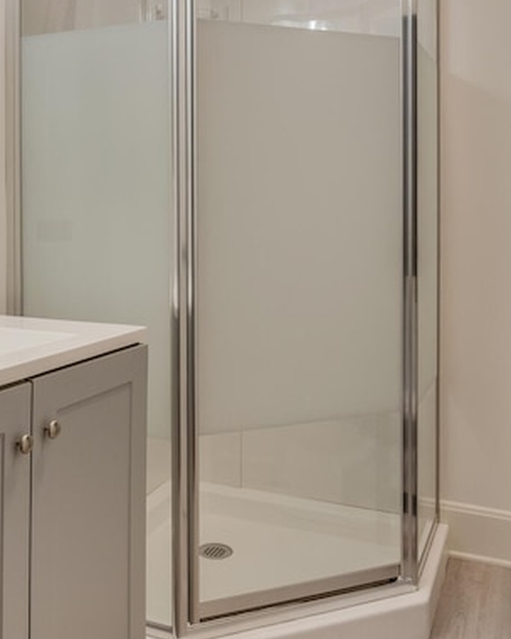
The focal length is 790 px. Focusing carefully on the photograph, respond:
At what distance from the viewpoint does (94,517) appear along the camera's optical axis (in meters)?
1.51

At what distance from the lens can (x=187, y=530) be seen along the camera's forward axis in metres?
1.96

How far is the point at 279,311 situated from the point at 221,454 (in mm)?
408

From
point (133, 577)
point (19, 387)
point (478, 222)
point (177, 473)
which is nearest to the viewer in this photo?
point (19, 387)

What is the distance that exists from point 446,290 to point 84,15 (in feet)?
4.80

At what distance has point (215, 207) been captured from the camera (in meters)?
1.94

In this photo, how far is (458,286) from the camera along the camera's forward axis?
2688 millimetres

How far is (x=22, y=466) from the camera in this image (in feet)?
4.23

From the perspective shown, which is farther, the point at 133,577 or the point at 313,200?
the point at 313,200

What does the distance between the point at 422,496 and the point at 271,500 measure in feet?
1.59

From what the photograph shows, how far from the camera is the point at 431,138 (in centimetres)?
246

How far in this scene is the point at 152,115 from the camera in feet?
6.24

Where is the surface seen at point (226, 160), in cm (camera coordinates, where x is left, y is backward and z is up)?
(7, -193, 39)

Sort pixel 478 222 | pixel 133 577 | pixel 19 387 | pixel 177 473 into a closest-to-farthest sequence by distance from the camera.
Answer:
pixel 19 387 → pixel 133 577 → pixel 177 473 → pixel 478 222

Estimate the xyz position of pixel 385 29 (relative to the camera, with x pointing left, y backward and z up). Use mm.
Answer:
(-348, -2117, 780)

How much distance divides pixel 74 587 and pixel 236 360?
0.73 meters

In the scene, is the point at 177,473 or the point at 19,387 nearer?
the point at 19,387

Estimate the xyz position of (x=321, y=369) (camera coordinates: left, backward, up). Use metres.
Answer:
(-0.17, -2.13, -0.13)

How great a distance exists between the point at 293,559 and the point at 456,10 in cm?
177

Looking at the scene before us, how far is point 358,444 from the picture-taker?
2315mm

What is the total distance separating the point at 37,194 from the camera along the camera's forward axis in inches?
81.7

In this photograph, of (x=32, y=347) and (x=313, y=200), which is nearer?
(x=32, y=347)

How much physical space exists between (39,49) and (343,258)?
3.20ft
